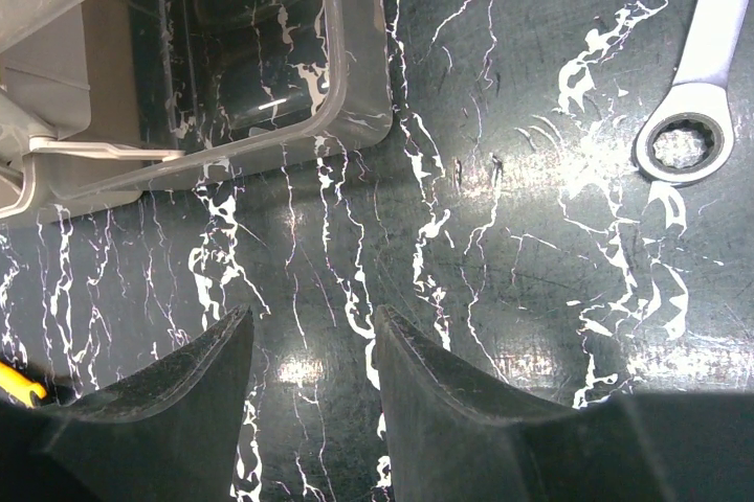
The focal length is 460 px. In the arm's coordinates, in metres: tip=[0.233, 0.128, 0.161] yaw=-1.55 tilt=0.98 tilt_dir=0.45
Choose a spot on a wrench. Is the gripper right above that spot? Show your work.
Wrench: pixel (685, 131)
Spot straight below the gripper: (432, 280)
Offset right in the image ≈ 0.122 m
Offset up in the image ≈ 0.073 m
Image right, in the arm's axes = (cos(yaw), sin(yaw)) = (cos(-1.55), sin(-1.55)) = (0.021, -1.000)
Image up, in the arm's axes = (-sin(yaw), cos(yaw)) = (1.000, 0.021)
Move = offset right · image right + offset up · image up = 0.122 · (0.021, -1.000) + 0.073 · (1.000, 0.021) = (0.076, -0.120) m
Target = tip + move = (0.233, 0.128) + (0.076, -0.120) = (0.309, 0.008) m
Distance to move = √(0.076² + (-0.120)²) = 0.142 m
Lined up (within 0.02 m)? 0.142 ≥ 0.02, so no
